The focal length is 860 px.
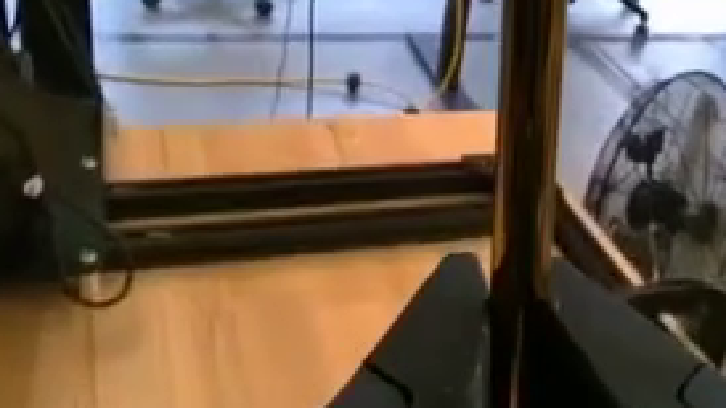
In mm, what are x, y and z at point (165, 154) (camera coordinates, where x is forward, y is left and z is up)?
(664, 147, 38)

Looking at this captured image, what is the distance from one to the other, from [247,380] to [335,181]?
195 millimetres

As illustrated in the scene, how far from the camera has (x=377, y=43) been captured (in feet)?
9.72

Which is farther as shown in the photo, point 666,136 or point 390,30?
point 390,30

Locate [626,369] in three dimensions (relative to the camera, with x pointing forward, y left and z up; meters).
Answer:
(0.073, -0.023, -0.014)

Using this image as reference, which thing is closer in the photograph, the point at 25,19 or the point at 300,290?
the point at 300,290

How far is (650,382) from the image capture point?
0.07 m

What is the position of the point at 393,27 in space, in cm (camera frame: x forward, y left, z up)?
(310.8, -11.7, 64.5)

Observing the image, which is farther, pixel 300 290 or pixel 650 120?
pixel 650 120

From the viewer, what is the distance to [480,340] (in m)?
0.08

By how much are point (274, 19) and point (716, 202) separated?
71.39 inches

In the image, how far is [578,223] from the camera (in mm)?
611

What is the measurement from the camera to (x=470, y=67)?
2878mm

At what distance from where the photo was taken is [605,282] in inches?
22.37

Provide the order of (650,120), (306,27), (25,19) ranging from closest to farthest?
(25,19) → (650,120) → (306,27)

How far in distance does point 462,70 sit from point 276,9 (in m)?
0.77

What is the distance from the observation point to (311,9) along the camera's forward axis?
125.48 inches

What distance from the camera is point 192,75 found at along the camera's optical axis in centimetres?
265.3

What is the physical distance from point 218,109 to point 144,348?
6.720 ft

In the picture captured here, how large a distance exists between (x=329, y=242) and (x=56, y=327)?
0.18 meters

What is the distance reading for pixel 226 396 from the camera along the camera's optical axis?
1.554 ft

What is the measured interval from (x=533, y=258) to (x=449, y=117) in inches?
26.42

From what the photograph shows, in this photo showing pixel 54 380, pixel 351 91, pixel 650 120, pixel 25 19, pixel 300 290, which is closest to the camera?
pixel 54 380
